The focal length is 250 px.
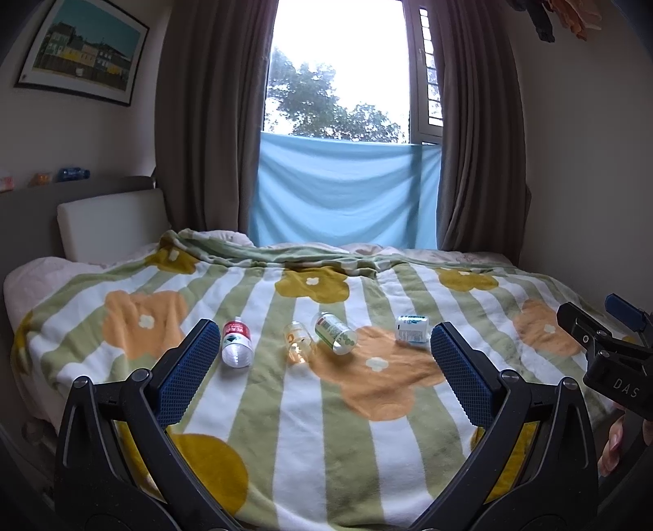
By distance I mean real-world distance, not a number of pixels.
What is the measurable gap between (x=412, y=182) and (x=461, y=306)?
2.948 feet

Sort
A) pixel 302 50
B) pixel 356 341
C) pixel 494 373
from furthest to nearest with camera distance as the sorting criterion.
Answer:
1. pixel 302 50
2. pixel 356 341
3. pixel 494 373

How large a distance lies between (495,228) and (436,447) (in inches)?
53.54

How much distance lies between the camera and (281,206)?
4.487 ft

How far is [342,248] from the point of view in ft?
3.963

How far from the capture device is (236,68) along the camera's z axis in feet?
3.135

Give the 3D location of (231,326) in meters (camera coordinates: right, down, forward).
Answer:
(-0.205, 0.161, 0.496)

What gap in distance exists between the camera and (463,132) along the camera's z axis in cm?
110.1

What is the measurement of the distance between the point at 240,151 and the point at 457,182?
113.7cm

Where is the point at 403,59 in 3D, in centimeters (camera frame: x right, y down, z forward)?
(47.1, -118.4, 117.2)

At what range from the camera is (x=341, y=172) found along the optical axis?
1331 mm

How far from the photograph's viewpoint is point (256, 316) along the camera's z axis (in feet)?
2.074

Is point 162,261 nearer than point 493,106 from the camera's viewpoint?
Yes

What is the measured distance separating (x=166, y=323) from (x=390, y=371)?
0.523 m

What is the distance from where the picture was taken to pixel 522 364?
1.383 ft

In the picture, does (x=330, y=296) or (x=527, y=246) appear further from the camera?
(x=527, y=246)

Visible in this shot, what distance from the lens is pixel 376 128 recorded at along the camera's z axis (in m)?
1.310
